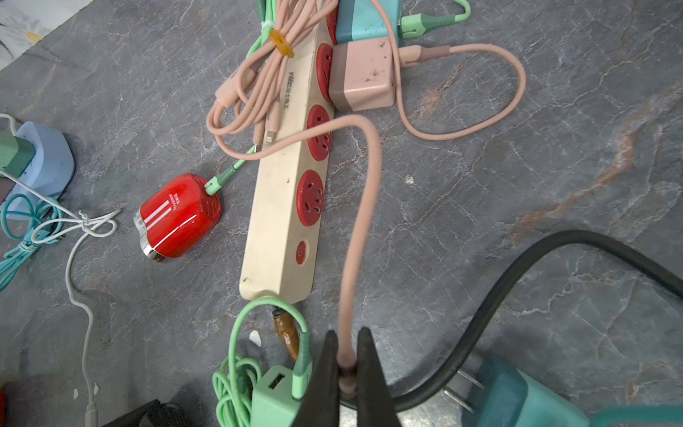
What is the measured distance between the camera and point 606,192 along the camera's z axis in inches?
5.34

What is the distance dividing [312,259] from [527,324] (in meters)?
0.136

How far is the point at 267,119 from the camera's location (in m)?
0.162

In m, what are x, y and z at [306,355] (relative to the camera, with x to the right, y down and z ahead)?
(-0.020, 0.077, 0.144)

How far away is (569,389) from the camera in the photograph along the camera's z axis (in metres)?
0.130

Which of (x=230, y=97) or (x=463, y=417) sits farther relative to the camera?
(x=230, y=97)

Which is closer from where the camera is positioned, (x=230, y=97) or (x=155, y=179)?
(x=230, y=97)

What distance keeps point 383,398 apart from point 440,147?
5.86 inches

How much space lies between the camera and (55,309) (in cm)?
28.2

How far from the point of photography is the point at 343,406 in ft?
0.543

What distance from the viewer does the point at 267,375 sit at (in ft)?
0.531

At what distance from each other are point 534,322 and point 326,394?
0.135 m

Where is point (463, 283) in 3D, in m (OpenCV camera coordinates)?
(0.076, 0.040, 0.153)

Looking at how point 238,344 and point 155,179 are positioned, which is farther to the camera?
point 155,179

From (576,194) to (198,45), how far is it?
1.201ft

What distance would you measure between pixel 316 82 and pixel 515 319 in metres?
0.186

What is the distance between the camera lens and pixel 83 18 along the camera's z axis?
37.3 cm

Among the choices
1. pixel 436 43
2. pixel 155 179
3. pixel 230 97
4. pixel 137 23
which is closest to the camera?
pixel 230 97

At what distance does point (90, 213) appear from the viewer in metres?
0.290

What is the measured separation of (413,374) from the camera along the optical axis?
155 mm

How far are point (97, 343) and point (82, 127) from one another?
0.840 ft

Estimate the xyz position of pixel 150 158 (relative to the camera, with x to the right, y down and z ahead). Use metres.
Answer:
(-0.210, -0.056, 0.270)

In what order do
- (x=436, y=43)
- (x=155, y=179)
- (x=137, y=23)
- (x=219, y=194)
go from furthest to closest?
(x=137, y=23)
(x=155, y=179)
(x=219, y=194)
(x=436, y=43)
